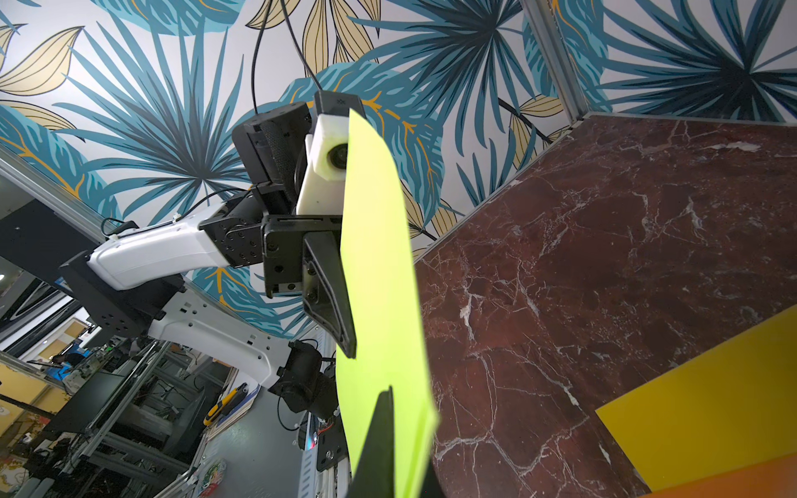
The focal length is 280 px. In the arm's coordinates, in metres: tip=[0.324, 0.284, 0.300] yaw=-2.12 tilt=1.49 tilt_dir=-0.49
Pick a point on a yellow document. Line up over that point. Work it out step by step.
Yellow document: at (712, 396)
Where the gripper would land: below the picture
Error right in the picture ≈ 0.145 m
Error up in the picture ≈ 0.092 m
Picture right, in the arm's axes = (cos(yaw), sin(yaw)) = (cos(-2.12), sin(-2.12)) = (-0.522, -0.853)
Picture up, in the arm's axes = (-sin(yaw), cos(yaw)) = (0.853, -0.522)
Move = error right × picture right + error up × picture up = 0.145 × (-0.522, -0.853) + 0.092 × (0.853, -0.522) = (0.003, -0.172) m
Target = tip + move = (0.324, 0.284) + (0.003, -0.172) = (0.327, 0.112) m
Distance to move = √(0.003² + (-0.172)²) = 0.172 m
Lined up to begin with (within 0.02 m)? 0.172 ≥ 0.02, so no
